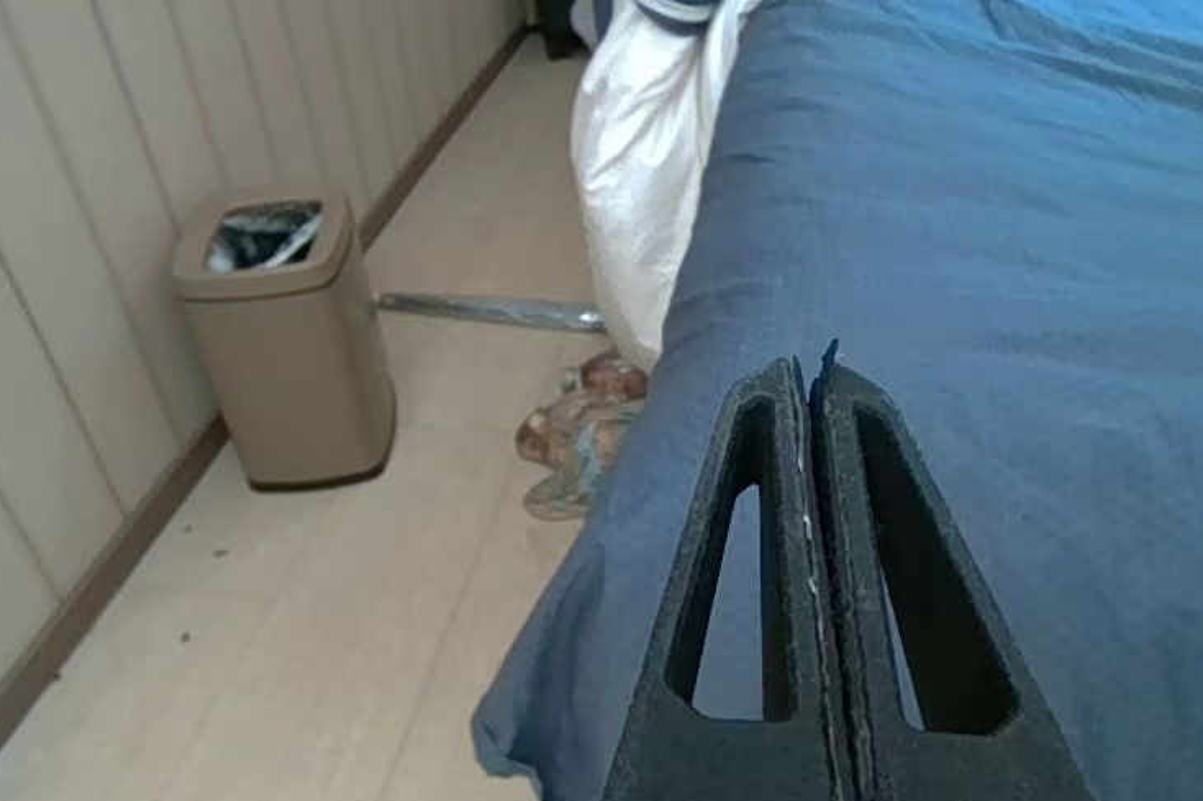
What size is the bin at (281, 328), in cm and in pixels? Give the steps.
Actual size ≈ 32.9 cm
Edges: (250, 190), (318, 486)
Apparent size = sqrt((318 - 250)^2 + (486 - 190)^2) = 304 px
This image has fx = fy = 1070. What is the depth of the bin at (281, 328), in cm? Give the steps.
Distance from the camera = focal length * actual size / apparent size = 1070 * 32.9 / 304 = 115.8 cm
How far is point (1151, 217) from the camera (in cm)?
52.5
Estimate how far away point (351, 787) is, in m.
0.90
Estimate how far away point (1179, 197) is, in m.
0.54
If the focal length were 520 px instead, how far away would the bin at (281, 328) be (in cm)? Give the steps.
Distance from the camera = focal length * actual size / apparent size = 520 * 32.9 / 304 = 56.3 cm
